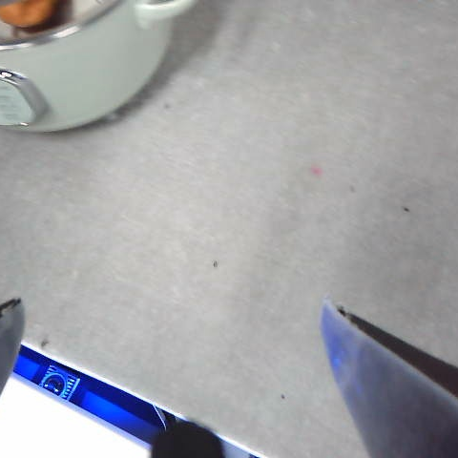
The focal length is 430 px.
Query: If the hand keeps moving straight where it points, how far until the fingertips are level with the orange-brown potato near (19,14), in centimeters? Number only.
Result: 27.1
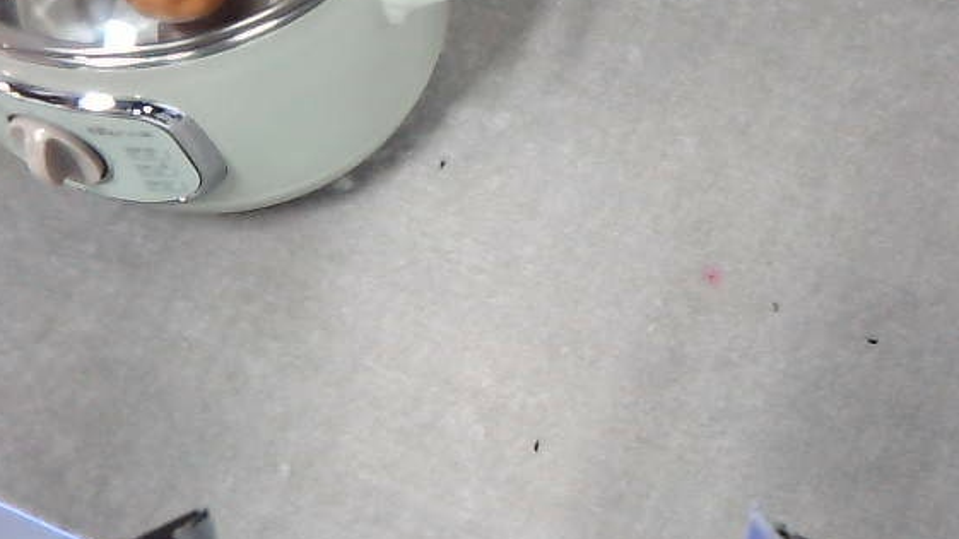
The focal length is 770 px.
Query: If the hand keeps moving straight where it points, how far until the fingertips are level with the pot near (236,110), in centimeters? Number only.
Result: 22.3
